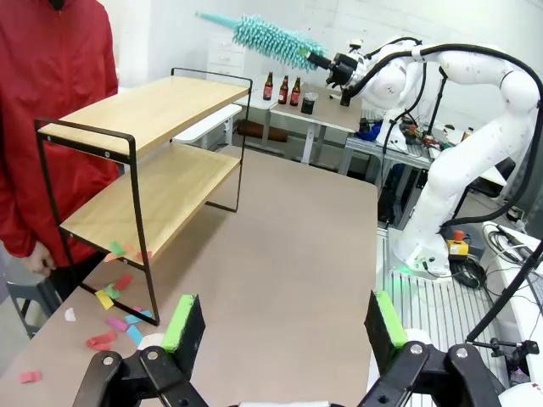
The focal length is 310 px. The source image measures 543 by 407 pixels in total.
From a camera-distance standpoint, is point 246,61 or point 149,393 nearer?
point 149,393

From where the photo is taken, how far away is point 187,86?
0.58 meters

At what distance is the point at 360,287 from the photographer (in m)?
0.68

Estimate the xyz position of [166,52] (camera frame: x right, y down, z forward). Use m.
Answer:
(-0.777, -1.100, 1.889)

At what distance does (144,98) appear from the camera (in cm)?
48.5

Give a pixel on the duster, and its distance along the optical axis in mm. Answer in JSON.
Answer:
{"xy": [269, 39], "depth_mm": 761}

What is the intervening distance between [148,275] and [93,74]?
19.96 inches

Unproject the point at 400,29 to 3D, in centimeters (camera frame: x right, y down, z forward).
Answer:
(135.1, -196.7, 278.6)

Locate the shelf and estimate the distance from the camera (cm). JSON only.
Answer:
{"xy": [142, 151], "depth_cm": 34.2}

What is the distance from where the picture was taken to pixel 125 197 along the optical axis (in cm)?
54.3

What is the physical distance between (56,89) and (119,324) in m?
0.50

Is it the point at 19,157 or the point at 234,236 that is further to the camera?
the point at 234,236

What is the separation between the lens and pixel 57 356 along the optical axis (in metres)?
0.40

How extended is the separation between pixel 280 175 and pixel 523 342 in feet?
3.10

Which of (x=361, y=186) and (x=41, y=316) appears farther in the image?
(x=41, y=316)

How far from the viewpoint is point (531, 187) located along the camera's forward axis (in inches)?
115.15

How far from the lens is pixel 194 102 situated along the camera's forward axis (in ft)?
1.63

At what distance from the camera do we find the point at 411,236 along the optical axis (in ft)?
3.08

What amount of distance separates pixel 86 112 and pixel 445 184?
2.847ft
